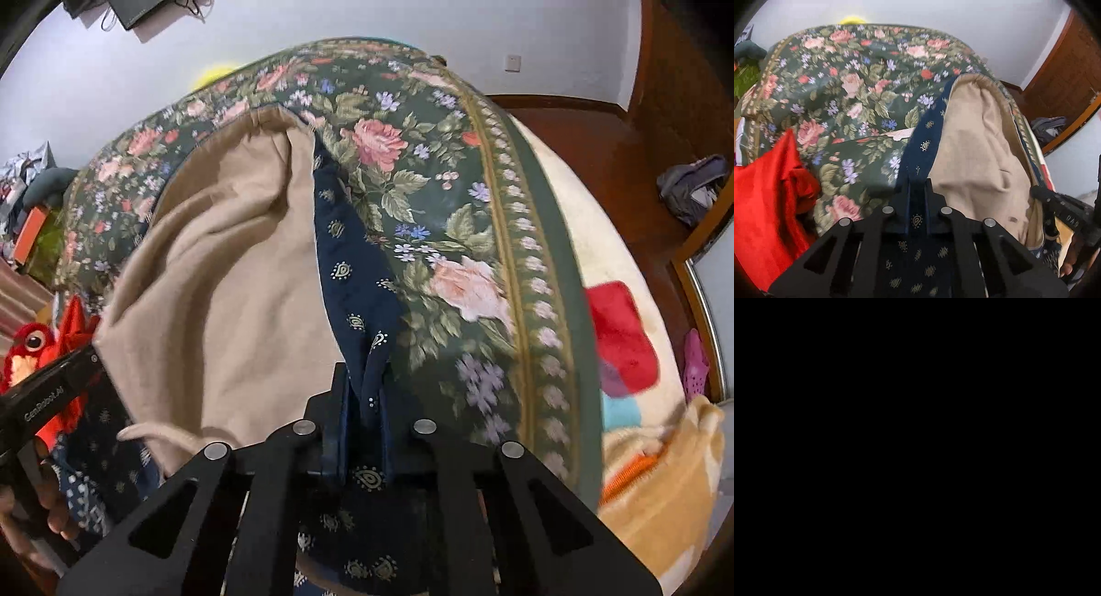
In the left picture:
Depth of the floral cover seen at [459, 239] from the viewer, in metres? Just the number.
0.199
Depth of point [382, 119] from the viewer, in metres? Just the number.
0.223
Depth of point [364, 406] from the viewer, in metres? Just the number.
0.097
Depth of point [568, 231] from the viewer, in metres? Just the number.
0.171
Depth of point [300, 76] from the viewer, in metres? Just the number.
0.230
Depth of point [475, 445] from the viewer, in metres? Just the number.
0.070
